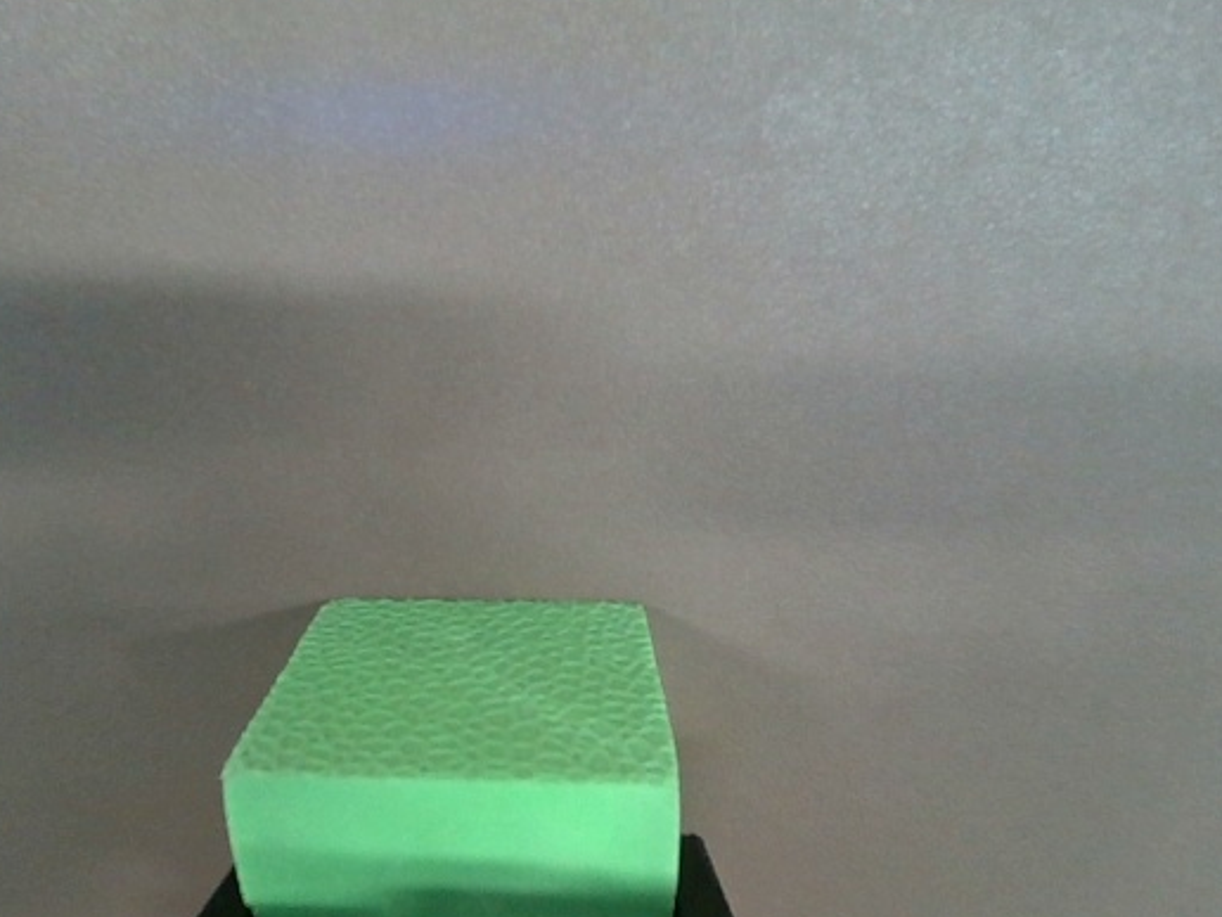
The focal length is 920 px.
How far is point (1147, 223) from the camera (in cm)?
15.1
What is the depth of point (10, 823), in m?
0.191
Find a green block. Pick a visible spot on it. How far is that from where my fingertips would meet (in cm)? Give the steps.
Where the fingertips would meet: at (478, 870), depth ≈ 16.4 cm
Green block: at (451, 792), depth ≈ 12.4 cm
Forward = object depth - fingertip depth = 12.4 - 16.4 = -4.0 cm
Right of the fingertips ≈ -0.1 cm
Down from the fingertips ≈ -2.5 cm
Total distance = sqrt(forward^2 + right^2 + down^2) = sqrt((-4.0)^2 + (-0.1)^2 + (-2.5)^2) = 4.7 cm
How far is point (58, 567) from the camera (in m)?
0.173
